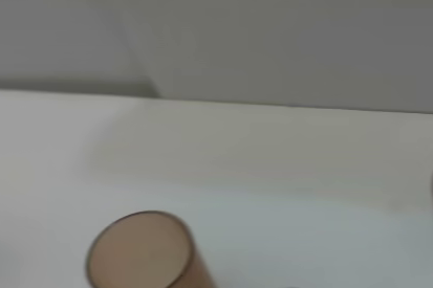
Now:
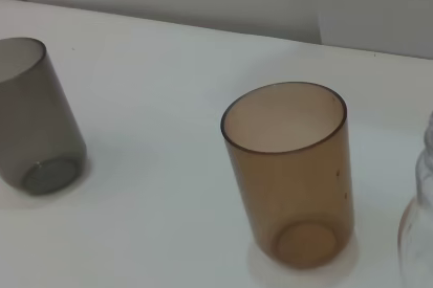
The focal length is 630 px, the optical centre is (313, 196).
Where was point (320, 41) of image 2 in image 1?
[158, 94]
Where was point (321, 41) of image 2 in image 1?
[159, 94]
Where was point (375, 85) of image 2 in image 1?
[219, 141]
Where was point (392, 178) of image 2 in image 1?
[248, 243]
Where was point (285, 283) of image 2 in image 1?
out of view
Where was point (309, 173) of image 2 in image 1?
out of view
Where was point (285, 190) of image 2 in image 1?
out of view
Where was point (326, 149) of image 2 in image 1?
[183, 283]
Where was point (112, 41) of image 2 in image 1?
out of view
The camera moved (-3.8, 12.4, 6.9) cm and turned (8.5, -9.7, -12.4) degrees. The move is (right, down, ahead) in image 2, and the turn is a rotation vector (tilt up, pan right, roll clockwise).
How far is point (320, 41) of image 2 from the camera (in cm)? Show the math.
Match in image 1: (158, 94)
Lens distortion: small
Without the rotation = (158, 94) rotated by (-8.5, 9.7, 12.4) degrees = (283, 171)
Parallax in y = 171 − 41 = 130 px
Pixels from centre = 171 − 196 = -25 px
Depth = (focal length × move down − pixels from centre × move ahead) ÷ parallax = (630 × 12.4 − (-25) × 6.9) ÷ 130 = (7812 − (-172.5)) ÷ 130 = 7984.5 ÷ 130 = 61.4 cm
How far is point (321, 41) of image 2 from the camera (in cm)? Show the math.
Match in image 1: (159, 94)
Lens distortion: small
Without the rotation = (159, 94) rotated by (-8.5, 9.7, 12.4) degrees = (284, 171)
Parallax in y = 171 − 41 = 130 px
Pixels from centre = 171 − 196 = -25 px
Depth = (focal length × move down − pixels from centre × move ahead) ÷ parallax = (630 × 12.4 − (-25) × 6.9) ÷ 130 = (7812 − (-172.5)) ÷ 130 = 7984.5 ÷ 130 = 61.4 cm
